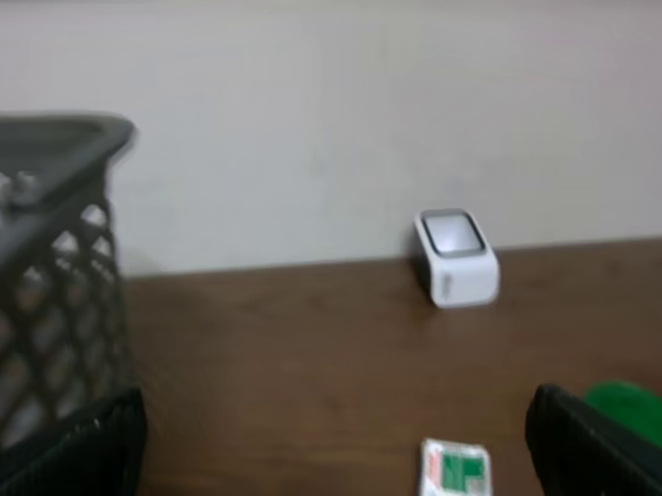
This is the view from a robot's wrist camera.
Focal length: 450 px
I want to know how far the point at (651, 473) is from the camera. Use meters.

Around 0.058 meters.

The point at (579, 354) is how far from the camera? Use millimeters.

Around 495 millimeters.

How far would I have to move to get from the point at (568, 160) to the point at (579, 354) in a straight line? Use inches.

Around 12.2 inches.

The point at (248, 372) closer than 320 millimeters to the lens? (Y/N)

N.

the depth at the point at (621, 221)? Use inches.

Around 28.3 inches.

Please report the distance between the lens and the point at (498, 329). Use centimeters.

Around 53.7 centimeters.

